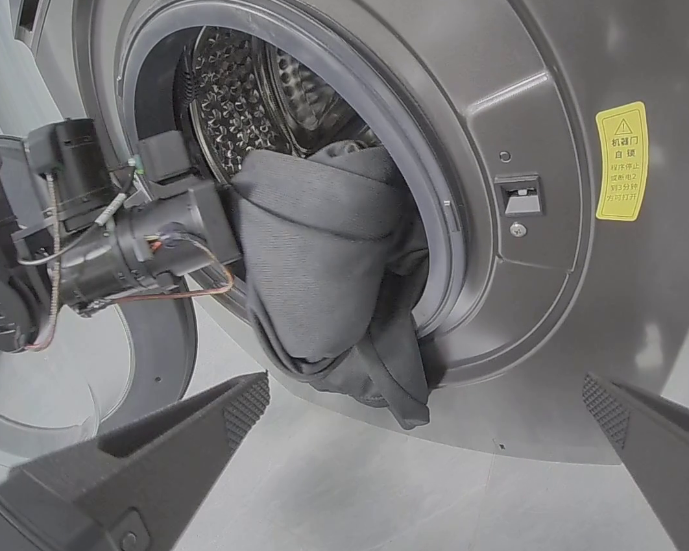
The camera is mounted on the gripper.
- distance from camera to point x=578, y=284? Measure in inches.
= 6.2
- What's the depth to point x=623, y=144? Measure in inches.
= 3.6
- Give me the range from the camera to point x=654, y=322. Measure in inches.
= 5.8
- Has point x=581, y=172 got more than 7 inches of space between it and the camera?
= No.
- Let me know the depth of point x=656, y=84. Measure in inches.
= 2.8
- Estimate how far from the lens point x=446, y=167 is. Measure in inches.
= 5.9
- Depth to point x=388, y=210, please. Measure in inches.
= 7.7
